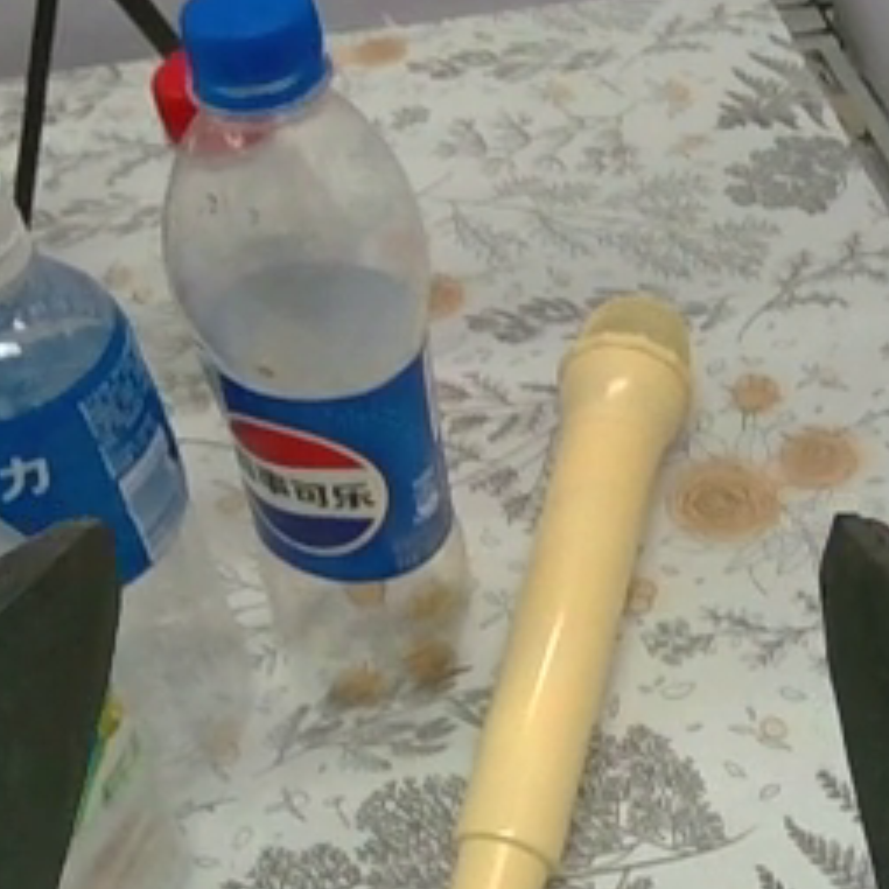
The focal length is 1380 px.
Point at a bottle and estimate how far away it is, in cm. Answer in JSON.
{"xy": [288, 218], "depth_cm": 31.1}
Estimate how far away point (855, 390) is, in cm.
52.6
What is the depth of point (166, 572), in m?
0.377
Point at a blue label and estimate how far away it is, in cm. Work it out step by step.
Location: (344, 474)
Endpoints: (247, 485), (441, 457)
Apparent size = √((441 - 247)² + (485 - 457)²) = 196 px
True size ≈ 5.4 cm
Distance from the camera = focal length · true size / apparent size = 1380 · 5.4 / 196 = 38.0 cm
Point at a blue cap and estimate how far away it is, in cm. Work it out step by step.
Location: (250, 26)
Endpoints: (185, 55), (320, 33)
Apparent size = √((320 - 185)² + (55 - 33)²) = 137 px
True size ≈ 2.9 cm
Distance from the camera = focal length · true size / apparent size = 1380 · 2.9 / 137 = 29.2 cm
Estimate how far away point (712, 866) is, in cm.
39.6
